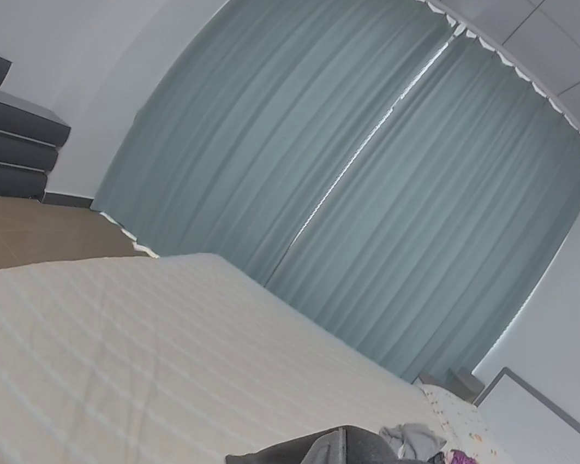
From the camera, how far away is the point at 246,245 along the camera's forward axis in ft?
6.516

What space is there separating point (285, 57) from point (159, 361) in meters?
2.126

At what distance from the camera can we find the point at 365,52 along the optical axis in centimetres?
191.8

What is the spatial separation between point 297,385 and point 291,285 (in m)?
1.117

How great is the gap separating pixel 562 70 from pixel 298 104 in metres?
1.980

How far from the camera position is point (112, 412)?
1.278ft

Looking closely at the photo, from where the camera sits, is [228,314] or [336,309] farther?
[336,309]

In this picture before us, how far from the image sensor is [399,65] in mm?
1874

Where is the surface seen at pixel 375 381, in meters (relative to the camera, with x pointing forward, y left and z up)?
(1.202, -0.400, -0.722)

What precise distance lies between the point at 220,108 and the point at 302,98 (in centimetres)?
58.7

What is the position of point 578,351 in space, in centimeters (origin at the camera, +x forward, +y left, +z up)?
(93.3, -155.5, -57.6)

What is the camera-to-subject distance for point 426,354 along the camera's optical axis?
5.750ft

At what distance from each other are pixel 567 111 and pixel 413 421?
2.648 meters

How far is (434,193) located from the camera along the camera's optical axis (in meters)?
1.796

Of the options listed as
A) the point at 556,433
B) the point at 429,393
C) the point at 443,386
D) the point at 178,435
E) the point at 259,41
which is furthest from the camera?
the point at 259,41

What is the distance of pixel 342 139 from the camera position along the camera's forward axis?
1911 mm

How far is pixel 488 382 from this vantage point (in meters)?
1.453

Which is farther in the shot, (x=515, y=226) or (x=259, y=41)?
(x=259, y=41)

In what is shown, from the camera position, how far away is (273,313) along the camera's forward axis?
52.92 inches

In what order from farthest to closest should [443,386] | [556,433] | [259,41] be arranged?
[259,41] → [443,386] → [556,433]

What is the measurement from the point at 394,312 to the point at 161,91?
244.1 centimetres

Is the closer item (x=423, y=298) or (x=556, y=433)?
(x=556, y=433)

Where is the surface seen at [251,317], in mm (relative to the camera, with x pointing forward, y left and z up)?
(1125, 165, -342)
